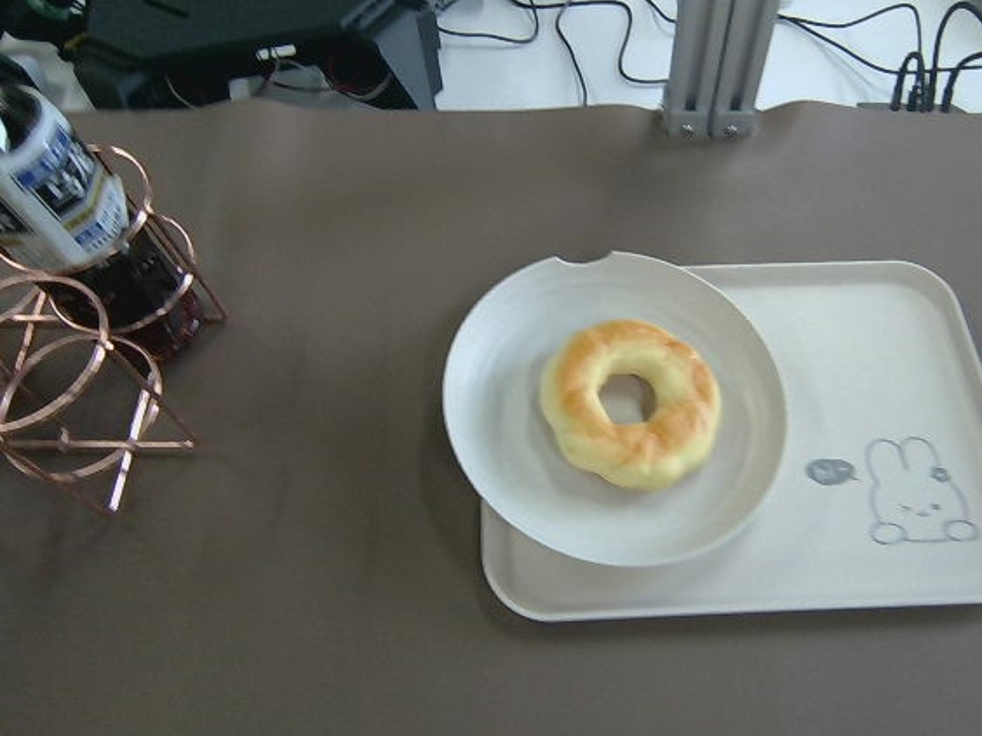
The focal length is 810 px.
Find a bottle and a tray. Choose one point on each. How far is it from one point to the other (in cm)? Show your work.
Bottle: pixel (67, 225), depth ≈ 40.9 cm
Tray: pixel (899, 505), depth ≈ 44.6 cm
Difference in the image plane ≈ 46.1 cm
Depth difference = 44.6 - 40.9 = 3.7 cm
Distance = √(difference in the image plane² + depth difference²) = √(46.1² + 3.7²) = 46.2 cm
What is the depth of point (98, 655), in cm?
46.6
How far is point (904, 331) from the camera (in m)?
0.51
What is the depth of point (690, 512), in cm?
45.0
